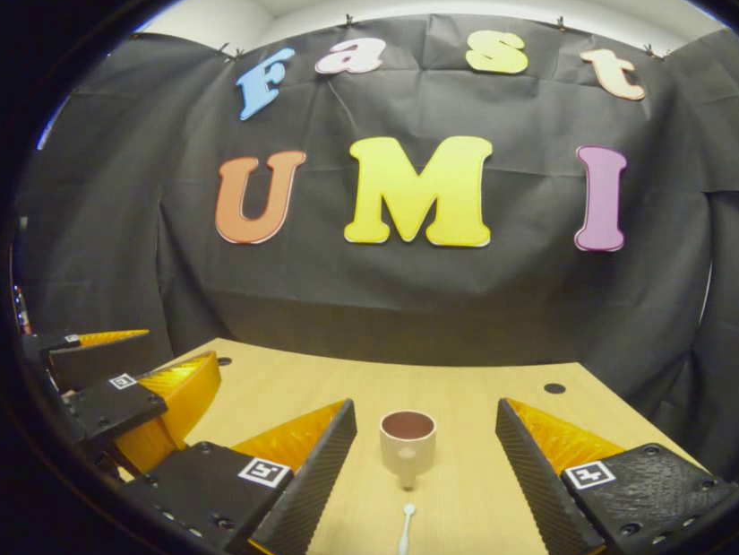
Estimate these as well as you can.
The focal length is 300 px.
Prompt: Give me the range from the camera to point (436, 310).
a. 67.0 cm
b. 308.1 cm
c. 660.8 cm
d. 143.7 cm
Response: a

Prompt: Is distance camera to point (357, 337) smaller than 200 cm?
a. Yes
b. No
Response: a

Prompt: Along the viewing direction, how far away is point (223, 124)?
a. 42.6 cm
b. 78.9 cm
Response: b

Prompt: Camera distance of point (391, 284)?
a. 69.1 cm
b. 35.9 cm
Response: a

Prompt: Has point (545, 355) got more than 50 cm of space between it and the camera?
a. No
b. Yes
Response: b

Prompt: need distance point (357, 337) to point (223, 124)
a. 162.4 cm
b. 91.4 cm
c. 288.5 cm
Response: b

